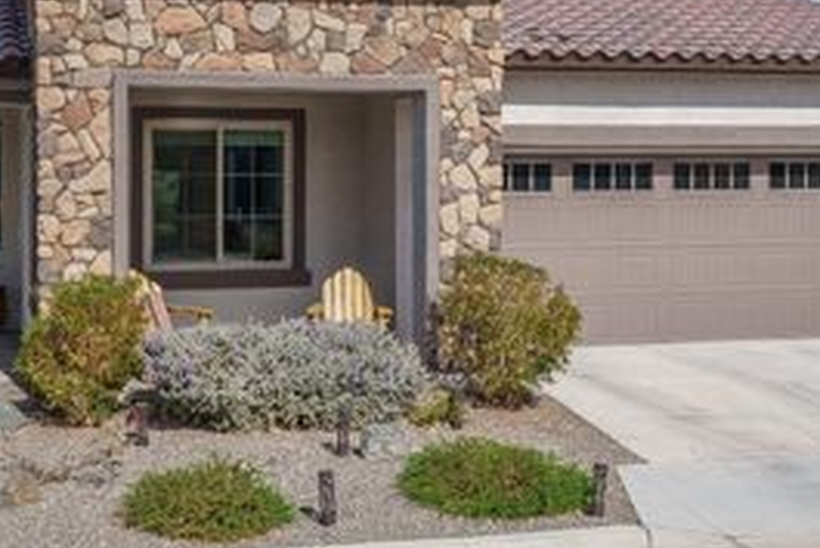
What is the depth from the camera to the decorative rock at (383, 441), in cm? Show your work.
Edge pixels: (358, 442), (410, 442)
Actual size across the view ≈ 37.4 cm
Apparent size = 410 − 358 = 52 px
Focal length ≈ 1300 px
Distance = focal length × actual size ÷ apparent size = 1300 × 37.4 ÷ 52 = 935.0 cm
